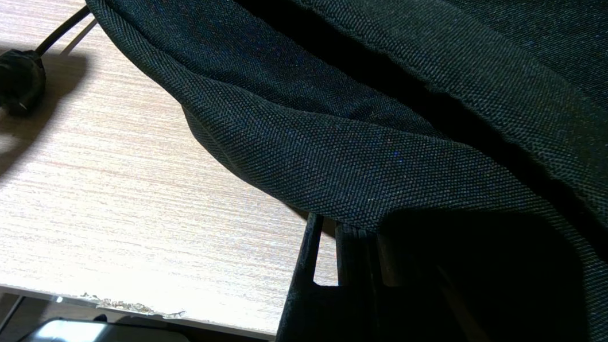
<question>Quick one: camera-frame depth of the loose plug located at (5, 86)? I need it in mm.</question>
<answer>208 millimeters.</answer>
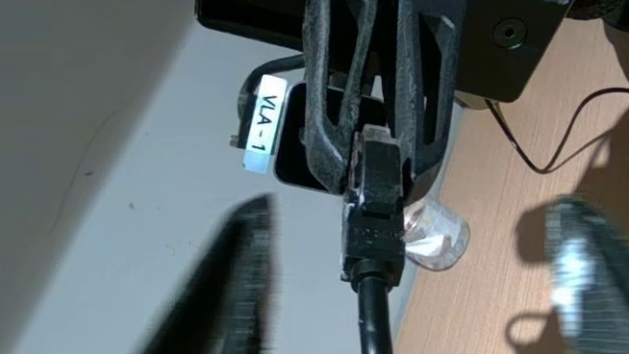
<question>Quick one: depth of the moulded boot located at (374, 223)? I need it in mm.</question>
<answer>117 millimeters.</answer>
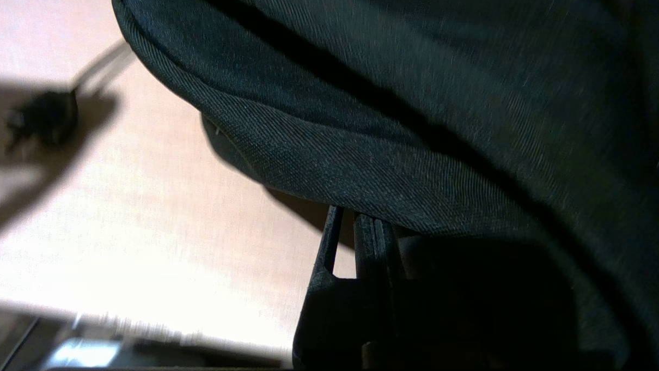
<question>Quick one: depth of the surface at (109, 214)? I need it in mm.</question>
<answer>211 millimeters.</answer>
